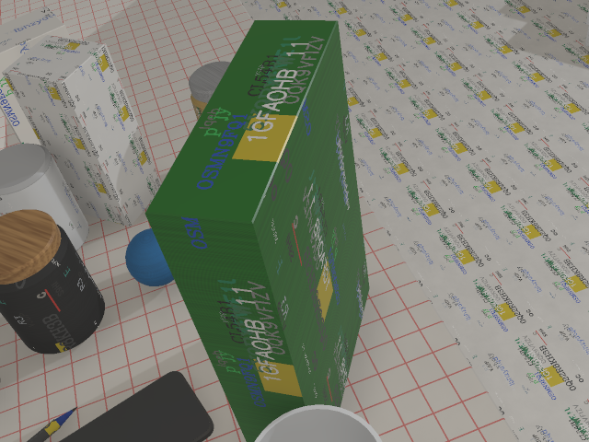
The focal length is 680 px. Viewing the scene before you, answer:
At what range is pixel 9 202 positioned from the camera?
0.644 meters

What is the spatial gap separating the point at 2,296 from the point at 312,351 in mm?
282

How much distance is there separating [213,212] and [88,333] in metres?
0.357

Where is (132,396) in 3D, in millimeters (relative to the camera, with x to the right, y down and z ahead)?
(-139, 149, 576)

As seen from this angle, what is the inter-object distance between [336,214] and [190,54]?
57.0cm

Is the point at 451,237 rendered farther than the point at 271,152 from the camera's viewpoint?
Yes

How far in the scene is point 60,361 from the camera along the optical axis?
624 mm

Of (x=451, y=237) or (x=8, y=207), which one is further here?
(x=451, y=237)

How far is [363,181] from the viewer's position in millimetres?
1945

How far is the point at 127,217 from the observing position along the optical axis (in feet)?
2.382

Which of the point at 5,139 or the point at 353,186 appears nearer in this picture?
the point at 353,186

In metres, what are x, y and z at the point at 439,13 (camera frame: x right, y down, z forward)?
(0.538, -0.770, 2.508)

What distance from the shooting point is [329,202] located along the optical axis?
1.487 feet

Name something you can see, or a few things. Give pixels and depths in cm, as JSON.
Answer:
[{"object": "can", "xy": [40, 189], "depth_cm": 65.0}, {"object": "ball", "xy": [147, 260], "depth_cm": 62.9}]

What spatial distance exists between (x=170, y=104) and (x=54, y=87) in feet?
0.927

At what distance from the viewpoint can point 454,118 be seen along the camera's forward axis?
81.85 inches

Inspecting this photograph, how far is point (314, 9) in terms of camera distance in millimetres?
2668

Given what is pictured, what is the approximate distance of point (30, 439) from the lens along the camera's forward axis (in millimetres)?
561
